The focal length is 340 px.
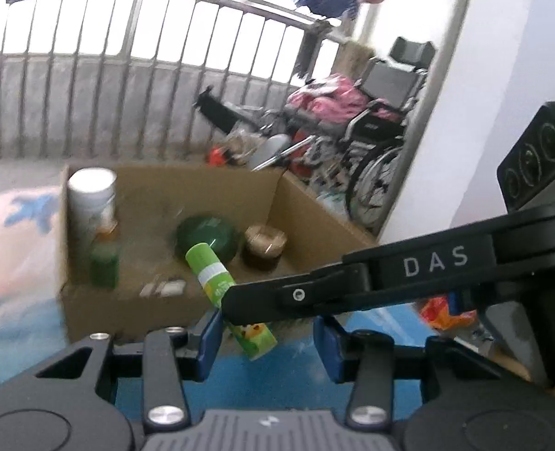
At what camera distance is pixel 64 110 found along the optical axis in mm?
1582

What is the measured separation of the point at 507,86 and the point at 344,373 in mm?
1310

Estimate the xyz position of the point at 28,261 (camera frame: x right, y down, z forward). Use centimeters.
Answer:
(-31.3, 4.4, 34.4)

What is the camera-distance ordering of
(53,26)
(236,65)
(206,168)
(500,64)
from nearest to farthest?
(206,168) → (500,64) → (53,26) → (236,65)

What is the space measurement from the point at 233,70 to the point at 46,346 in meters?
2.011

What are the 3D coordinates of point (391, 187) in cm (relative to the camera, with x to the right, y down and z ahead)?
(56.7, -19.1, 162.9)

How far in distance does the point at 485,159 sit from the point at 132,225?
123.0 centimetres

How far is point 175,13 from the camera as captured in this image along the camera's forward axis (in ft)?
5.228

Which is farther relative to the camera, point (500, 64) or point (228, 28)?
point (228, 28)

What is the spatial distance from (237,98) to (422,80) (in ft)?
3.731

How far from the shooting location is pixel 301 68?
6.896 ft

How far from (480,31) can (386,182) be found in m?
0.909

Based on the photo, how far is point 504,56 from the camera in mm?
945

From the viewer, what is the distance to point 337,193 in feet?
5.569

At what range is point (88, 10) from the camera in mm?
1361

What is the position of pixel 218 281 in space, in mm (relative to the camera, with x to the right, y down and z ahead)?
(-27, 26, 155)

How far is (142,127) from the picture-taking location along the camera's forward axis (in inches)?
73.81

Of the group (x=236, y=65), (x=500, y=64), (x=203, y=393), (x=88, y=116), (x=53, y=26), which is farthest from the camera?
(x=236, y=65)

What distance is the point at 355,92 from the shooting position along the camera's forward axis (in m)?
1.496

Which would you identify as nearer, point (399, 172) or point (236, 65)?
point (399, 172)

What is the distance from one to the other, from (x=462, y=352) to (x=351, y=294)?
42 mm

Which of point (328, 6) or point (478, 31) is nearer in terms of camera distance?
point (478, 31)

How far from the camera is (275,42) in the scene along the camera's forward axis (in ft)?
6.428
